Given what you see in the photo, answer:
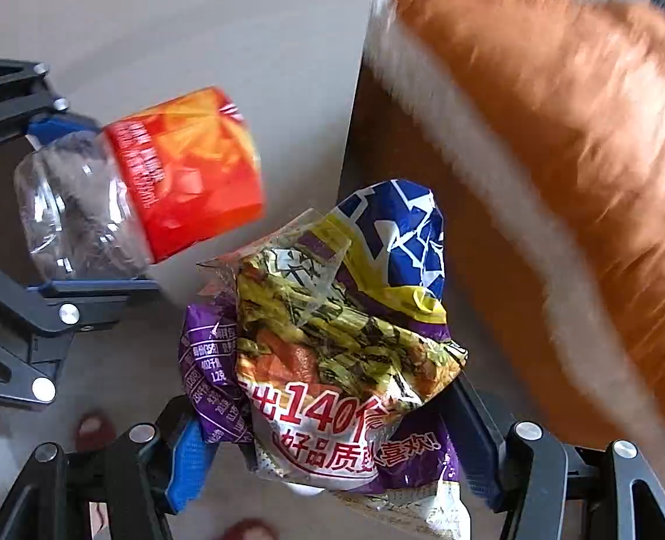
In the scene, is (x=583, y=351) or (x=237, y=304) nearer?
(x=237, y=304)

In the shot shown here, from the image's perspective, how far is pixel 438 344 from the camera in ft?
0.272

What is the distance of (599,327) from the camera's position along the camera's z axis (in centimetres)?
35.1

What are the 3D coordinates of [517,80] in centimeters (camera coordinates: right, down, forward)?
(24.1, -24.9, 37.3)

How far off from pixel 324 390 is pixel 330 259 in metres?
0.032

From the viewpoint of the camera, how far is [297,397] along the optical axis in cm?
7.8

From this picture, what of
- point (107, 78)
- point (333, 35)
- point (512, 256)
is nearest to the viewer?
point (107, 78)

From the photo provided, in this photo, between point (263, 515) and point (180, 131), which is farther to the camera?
point (263, 515)

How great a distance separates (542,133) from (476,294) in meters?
0.355

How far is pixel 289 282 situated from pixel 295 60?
29.2 cm

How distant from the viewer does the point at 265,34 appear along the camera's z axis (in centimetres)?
24.9

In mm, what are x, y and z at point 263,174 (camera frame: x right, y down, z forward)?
(-85, -119, 426)

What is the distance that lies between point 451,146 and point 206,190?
17.03 inches

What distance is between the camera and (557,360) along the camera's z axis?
0.493m

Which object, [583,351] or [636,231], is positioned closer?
[636,231]

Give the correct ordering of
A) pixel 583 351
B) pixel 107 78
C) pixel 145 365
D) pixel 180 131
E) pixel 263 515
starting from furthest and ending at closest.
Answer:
pixel 145 365
pixel 263 515
pixel 583 351
pixel 107 78
pixel 180 131

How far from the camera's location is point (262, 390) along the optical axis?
0.077 metres

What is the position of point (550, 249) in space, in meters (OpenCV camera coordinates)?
(0.283, -0.028, 0.404)

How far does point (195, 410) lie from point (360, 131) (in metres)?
0.701

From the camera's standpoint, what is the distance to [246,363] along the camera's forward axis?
0.079m

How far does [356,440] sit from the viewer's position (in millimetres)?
78

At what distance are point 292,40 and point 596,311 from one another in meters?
0.452

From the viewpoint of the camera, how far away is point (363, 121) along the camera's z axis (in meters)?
0.667
